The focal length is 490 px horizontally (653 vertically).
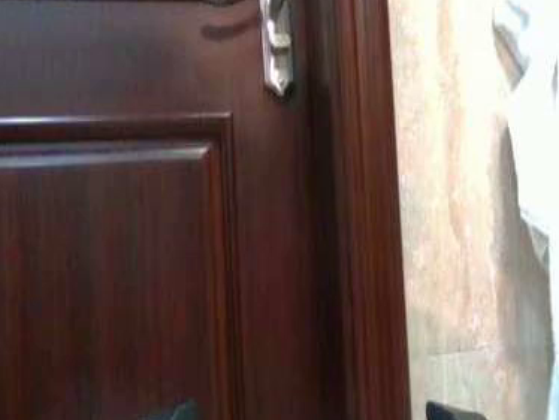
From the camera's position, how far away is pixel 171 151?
0.679 m

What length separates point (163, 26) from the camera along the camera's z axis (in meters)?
0.691

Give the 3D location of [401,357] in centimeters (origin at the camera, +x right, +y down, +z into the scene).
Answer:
(14.8, 13.4, 58.1)

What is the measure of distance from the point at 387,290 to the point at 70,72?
1.534ft

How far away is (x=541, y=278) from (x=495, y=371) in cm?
11.1

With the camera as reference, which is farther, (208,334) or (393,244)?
(208,334)

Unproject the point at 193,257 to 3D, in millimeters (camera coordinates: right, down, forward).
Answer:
(-117, 49, 672)

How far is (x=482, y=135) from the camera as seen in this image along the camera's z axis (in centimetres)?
63.3

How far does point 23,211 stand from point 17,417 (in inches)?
7.94

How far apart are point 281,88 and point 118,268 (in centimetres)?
29.2

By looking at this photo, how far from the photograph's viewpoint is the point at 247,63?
704mm

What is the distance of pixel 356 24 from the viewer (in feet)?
2.020

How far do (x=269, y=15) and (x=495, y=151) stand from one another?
13.28 inches

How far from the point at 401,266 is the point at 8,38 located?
21.85 inches

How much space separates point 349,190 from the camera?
602 millimetres

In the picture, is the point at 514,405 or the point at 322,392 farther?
the point at 322,392

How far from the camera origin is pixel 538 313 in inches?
24.48

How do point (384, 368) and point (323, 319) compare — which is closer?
point (384, 368)

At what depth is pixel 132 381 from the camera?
0.650 metres

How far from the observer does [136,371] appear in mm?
652

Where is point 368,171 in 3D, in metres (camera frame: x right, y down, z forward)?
(0.109, -0.035, 0.600)
